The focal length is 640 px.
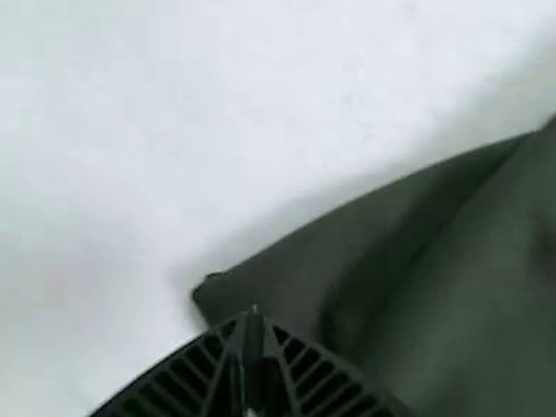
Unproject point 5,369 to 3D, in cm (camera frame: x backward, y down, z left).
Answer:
(-18.7, 4.6, 7.9)

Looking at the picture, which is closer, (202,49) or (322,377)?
(322,377)

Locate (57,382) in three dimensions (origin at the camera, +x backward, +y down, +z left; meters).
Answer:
(-0.186, 0.050, 0.063)

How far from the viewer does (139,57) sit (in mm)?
171

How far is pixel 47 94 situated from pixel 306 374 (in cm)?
10.9

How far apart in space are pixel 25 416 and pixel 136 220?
0.068 m

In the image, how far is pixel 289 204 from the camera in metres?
0.174

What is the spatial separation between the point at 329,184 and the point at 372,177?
0.012 meters

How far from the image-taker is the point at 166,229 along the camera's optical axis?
0.178 metres

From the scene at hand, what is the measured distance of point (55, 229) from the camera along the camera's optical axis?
180mm

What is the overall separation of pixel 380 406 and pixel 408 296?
2.67 inches

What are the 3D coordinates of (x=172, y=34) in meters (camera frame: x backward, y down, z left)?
(-0.170, -0.045, 0.027)

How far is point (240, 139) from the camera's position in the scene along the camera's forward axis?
0.566 ft

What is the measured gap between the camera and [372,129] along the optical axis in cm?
17.0

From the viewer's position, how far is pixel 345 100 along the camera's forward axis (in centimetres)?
16.9

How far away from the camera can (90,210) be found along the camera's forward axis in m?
0.178

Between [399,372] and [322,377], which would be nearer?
[322,377]

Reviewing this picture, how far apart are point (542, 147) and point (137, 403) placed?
4.58 inches

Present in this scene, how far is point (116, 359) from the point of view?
0.184 meters
